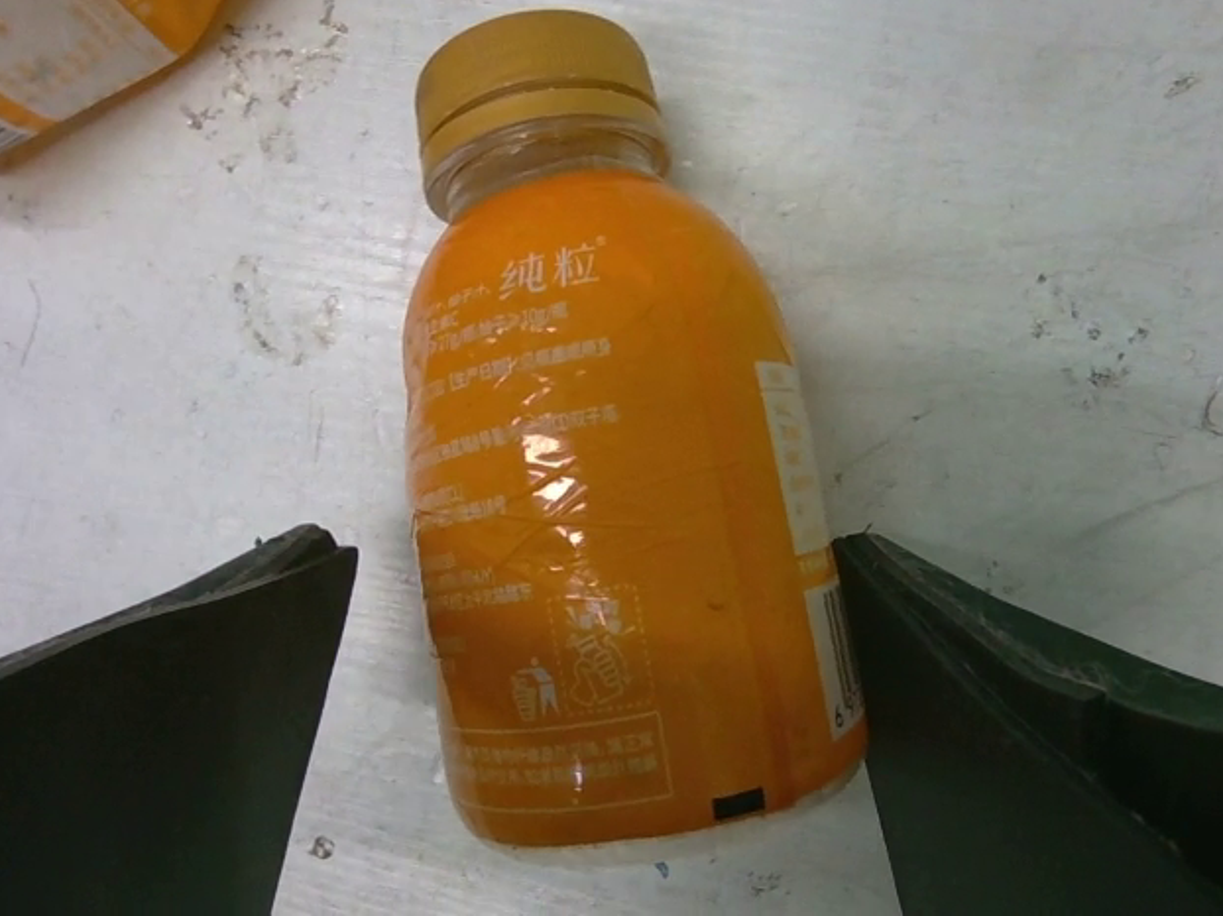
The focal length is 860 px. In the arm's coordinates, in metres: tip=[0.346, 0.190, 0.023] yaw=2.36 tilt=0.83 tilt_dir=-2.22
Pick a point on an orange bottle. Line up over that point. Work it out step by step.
Orange bottle: pixel (653, 704)
Where the gripper would land: (586, 547)
Gap right in the image ≈ 0.016 m
Gap up in the image ≈ -0.010 m
Image right, in the arm's axes = (cos(yaw), sin(yaw)) = (cos(2.36), sin(2.36)) = (-0.710, 0.704)
Image up, in the arm's axes = (-sin(yaw), cos(yaw)) = (-0.704, -0.710)
Move = gap right × image right + gap up × image up = 0.016 × (-0.710, 0.704) + (-0.010) × (-0.704, -0.710) = (-0.004, 0.018) m
New position = tip + move = (0.346, 0.190) + (-0.004, 0.018) = (0.342, 0.208) m
Distance to move = √((-0.004)² + 0.018²) = 0.018 m
Lined up before the move (within 0.02 m)? 0.018 < 0.02, so yes
